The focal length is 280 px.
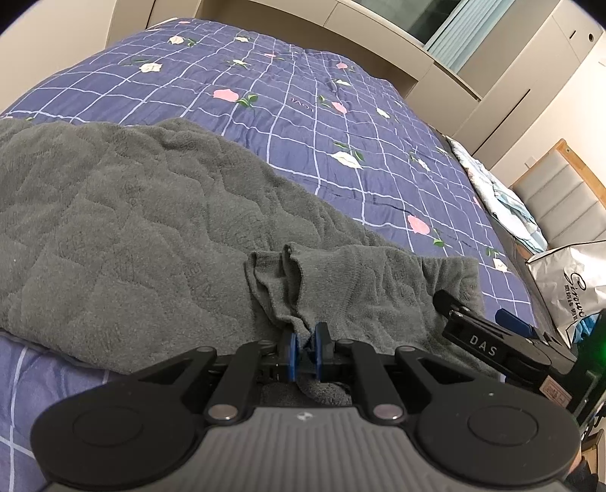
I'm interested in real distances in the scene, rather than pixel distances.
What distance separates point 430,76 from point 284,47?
3.535ft

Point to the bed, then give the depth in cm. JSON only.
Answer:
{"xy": [341, 125], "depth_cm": 51.2}

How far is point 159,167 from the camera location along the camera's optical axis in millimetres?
199

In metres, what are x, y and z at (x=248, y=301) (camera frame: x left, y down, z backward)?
(0.038, 0.026, -0.181)

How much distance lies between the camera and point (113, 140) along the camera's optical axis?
7.23 inches

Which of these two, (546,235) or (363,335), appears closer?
(363,335)

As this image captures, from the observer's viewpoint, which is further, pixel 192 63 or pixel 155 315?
pixel 192 63

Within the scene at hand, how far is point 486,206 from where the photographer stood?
2.631ft

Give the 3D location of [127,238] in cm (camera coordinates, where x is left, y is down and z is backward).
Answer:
(12.2, -1.6, -16.5)

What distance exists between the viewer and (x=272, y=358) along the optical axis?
0.331 feet

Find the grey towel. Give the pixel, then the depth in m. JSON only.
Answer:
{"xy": [133, 227], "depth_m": 0.171}

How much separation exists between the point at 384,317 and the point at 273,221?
0.113 m

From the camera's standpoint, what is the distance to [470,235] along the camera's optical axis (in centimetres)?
47.1

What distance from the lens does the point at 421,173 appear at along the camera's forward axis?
52.1 centimetres

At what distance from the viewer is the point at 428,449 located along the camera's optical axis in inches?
1.73

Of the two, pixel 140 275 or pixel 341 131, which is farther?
pixel 341 131

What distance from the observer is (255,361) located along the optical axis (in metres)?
0.088

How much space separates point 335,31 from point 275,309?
1.643 meters

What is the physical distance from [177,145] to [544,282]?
3.263 feet
